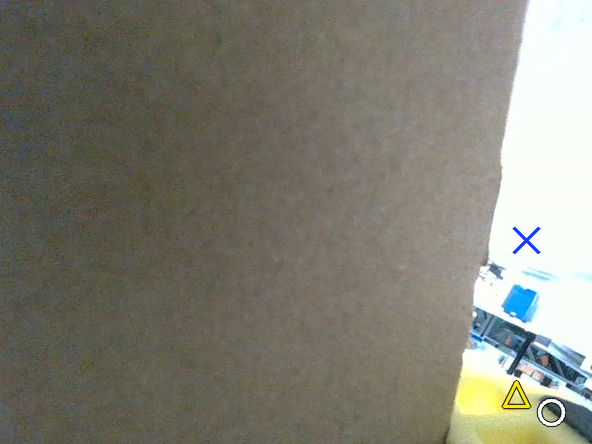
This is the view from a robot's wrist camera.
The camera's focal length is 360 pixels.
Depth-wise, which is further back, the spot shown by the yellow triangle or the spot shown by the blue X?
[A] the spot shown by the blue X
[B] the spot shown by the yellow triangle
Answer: [A] the spot shown by the blue X
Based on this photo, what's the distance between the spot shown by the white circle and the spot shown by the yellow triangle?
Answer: 0.6 cm
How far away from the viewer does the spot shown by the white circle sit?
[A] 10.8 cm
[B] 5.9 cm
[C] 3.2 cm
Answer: [B] 5.9 cm
